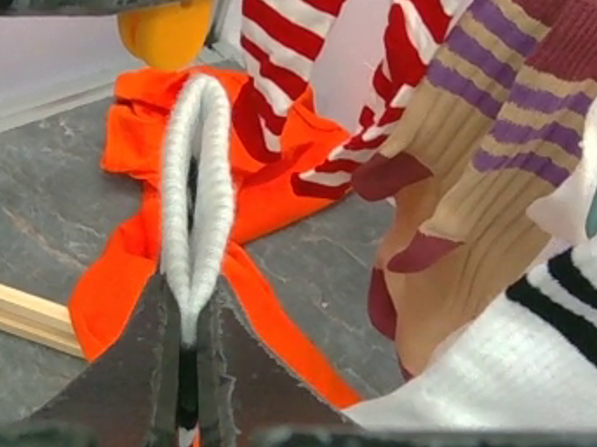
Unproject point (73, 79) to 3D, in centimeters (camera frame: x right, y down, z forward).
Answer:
(-24.2, -15.6, 78.3)

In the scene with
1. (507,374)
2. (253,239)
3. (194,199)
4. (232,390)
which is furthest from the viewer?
(253,239)

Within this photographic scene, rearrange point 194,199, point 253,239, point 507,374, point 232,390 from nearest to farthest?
point 232,390 < point 194,199 < point 507,374 < point 253,239

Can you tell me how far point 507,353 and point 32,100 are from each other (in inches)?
24.06

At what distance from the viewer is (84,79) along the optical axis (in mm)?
785

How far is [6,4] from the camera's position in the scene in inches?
2.99

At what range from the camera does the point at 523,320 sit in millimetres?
231

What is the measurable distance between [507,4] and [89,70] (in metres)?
0.53

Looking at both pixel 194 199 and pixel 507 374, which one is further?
pixel 507 374

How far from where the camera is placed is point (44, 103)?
71.8 cm

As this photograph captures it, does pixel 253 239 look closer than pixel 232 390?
No

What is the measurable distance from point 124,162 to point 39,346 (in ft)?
0.61

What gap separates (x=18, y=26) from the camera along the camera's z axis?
70.5 centimetres

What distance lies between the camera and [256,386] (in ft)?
0.29

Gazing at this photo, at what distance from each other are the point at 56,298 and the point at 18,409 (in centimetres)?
9.8

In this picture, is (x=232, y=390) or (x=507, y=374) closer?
(x=232, y=390)

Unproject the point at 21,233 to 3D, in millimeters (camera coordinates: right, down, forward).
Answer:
(-231, 9, 603)

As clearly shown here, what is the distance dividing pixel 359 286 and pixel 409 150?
0.24m

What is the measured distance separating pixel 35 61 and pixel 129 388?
0.74 meters

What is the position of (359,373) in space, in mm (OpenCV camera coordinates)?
(47, 121, 623)

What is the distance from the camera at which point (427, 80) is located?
17.56 inches

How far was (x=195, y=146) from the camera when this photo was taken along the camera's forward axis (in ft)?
0.49

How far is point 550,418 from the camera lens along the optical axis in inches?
9.89
